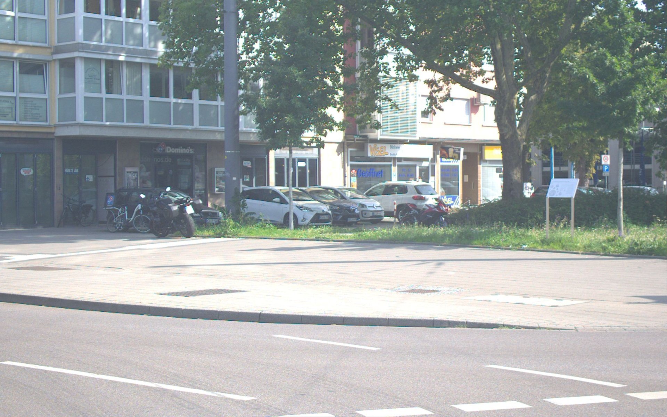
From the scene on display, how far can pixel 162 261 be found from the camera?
19.3 metres

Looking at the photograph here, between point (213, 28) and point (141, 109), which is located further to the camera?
point (141, 109)

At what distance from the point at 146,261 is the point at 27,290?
454 cm

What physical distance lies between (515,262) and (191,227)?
424 inches

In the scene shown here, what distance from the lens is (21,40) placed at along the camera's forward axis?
3973 centimetres

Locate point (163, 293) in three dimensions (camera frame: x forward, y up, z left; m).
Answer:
(14.25, -1.06, 2.01)

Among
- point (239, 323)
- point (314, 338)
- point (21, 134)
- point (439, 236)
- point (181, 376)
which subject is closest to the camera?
point (181, 376)

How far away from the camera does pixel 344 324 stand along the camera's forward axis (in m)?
11.4

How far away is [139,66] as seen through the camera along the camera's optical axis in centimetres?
4203

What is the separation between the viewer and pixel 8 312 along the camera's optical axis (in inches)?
484

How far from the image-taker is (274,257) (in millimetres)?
19985

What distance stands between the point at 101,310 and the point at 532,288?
566cm

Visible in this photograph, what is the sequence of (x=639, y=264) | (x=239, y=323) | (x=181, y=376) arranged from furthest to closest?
(x=639, y=264) > (x=239, y=323) > (x=181, y=376)

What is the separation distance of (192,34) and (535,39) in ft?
37.7

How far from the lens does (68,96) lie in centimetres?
4126

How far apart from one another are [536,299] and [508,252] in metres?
6.71

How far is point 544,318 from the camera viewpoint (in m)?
11.9

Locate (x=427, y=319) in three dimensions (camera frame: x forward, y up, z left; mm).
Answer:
(11934, -1149, -966)

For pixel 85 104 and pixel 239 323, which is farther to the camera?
pixel 85 104

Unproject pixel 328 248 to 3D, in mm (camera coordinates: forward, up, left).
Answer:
(21692, -796, 58)

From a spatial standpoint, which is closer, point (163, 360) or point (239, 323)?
point (163, 360)

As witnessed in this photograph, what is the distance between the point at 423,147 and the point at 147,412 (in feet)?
182

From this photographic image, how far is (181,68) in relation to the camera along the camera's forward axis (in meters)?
43.5
